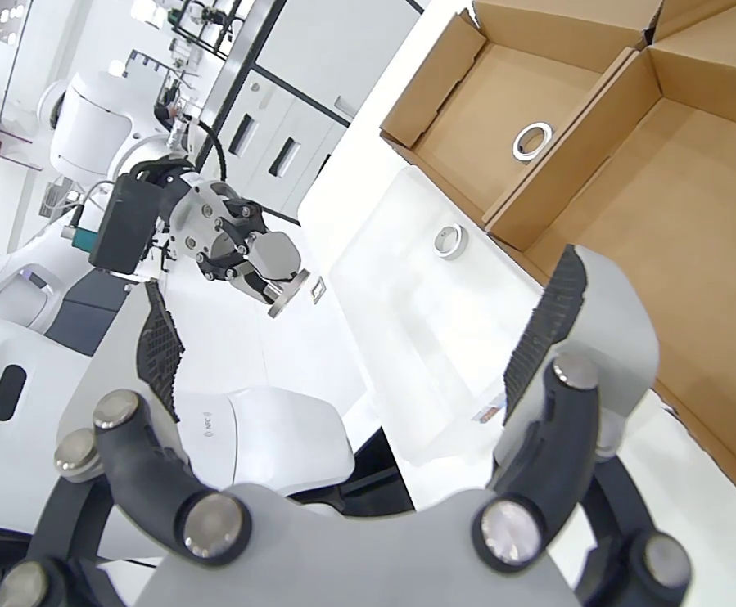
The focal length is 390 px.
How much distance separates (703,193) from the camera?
312mm

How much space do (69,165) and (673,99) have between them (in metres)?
0.59

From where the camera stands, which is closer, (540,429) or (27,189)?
(540,429)

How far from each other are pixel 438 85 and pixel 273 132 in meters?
0.59

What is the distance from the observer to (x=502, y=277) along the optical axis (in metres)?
0.45

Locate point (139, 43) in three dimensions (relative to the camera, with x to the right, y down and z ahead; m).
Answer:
(-3.044, -3.389, 4.684)

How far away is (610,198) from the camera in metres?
0.37

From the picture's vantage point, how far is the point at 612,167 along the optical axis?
37.8 centimetres

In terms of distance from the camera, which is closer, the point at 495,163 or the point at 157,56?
the point at 495,163

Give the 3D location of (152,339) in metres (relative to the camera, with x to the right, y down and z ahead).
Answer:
(-0.057, 0.010, 0.103)

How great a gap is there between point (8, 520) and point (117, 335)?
0.43 metres

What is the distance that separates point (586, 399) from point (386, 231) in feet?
1.94

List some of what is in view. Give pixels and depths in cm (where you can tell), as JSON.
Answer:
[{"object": "metal ring", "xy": [450, 240]}, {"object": "tray", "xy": [372, 303], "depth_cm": 63.5}]

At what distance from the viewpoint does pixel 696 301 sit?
30.2 cm

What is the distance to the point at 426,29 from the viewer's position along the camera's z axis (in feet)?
2.33

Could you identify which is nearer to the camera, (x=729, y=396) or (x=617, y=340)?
(x=617, y=340)

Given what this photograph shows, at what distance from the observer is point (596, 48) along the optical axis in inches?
15.08

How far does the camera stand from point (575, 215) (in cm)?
39.8
